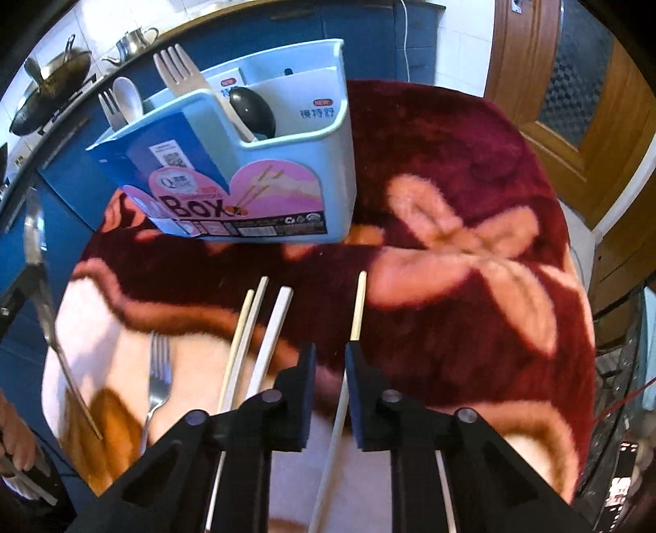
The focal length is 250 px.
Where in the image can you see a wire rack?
(623, 349)

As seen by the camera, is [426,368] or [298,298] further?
[298,298]

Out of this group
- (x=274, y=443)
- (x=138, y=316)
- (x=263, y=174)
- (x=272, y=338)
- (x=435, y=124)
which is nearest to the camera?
(x=274, y=443)

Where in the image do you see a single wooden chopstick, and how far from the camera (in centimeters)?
(358, 306), 14.2 centimeters

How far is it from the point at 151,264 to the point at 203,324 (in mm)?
93

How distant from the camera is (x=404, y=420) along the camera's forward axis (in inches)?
2.63

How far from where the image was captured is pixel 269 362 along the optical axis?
134 mm

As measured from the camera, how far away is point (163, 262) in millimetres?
182

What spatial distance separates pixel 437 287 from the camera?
14.2 cm

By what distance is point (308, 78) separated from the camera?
0.362 feet

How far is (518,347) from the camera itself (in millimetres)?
118

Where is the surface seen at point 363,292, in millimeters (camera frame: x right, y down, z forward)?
(20, 5, 146)

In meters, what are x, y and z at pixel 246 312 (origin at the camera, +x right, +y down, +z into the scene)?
(-0.051, 0.017, 0.148)

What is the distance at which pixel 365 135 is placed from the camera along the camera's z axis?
0.223m

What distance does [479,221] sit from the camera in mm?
174

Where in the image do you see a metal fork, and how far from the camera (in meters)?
(158, 369), 0.141 meters

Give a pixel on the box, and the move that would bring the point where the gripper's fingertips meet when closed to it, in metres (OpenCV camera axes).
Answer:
(295, 185), offset (-0.018, -0.089, -0.005)

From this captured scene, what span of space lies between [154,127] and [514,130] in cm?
36.3

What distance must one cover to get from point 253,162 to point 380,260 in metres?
0.095

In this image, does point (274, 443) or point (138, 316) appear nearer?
point (274, 443)

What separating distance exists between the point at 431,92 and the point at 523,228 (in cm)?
25.7
